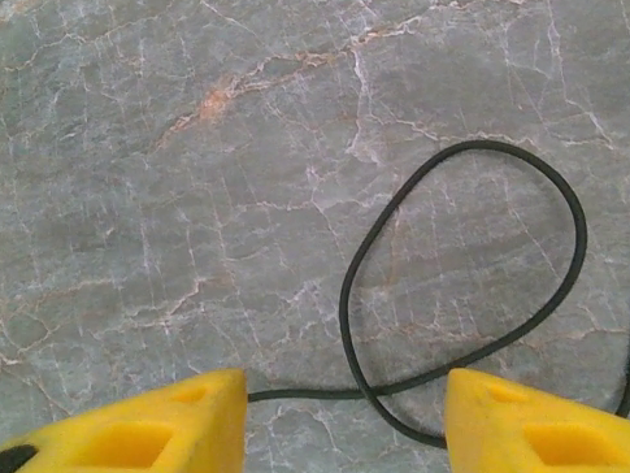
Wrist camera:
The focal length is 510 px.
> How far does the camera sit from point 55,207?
0.232 meters
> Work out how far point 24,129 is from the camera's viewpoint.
0.238 meters
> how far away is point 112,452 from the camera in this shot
0.075 meters
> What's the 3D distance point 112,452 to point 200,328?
0.134 meters
